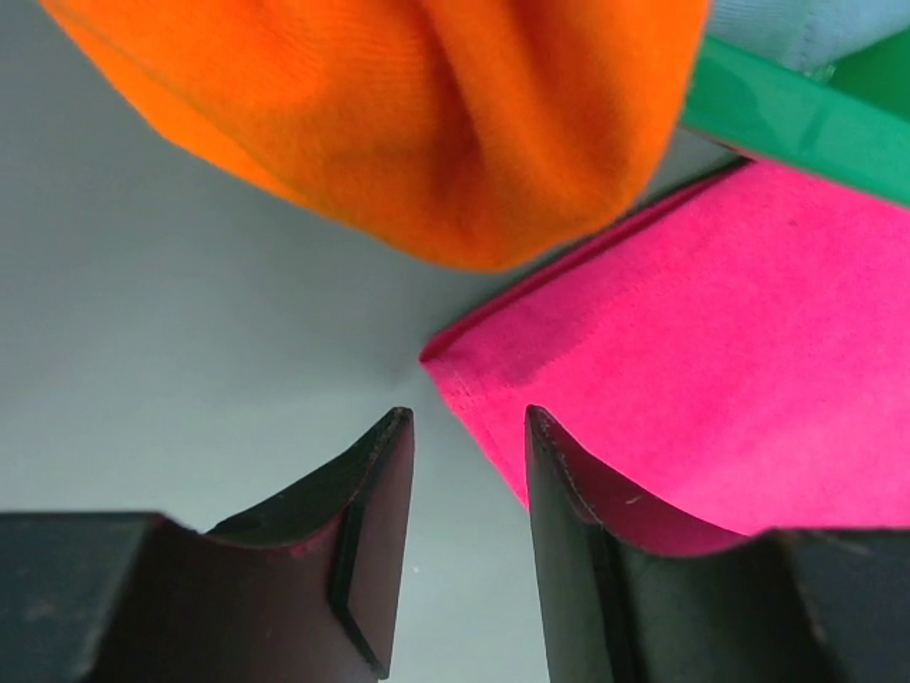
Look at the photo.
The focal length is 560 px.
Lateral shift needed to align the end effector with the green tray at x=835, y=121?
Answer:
Close to 5.4 centimetres to the right.
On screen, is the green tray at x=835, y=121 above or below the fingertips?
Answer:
In the shot, the green tray at x=835, y=121 is above the fingertips.
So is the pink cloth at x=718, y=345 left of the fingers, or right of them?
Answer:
My answer: right.
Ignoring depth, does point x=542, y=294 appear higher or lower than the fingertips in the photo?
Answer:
Point x=542, y=294 is higher in the photo.
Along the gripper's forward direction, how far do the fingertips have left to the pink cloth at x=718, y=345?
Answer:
Estimated 3.0 centimetres.
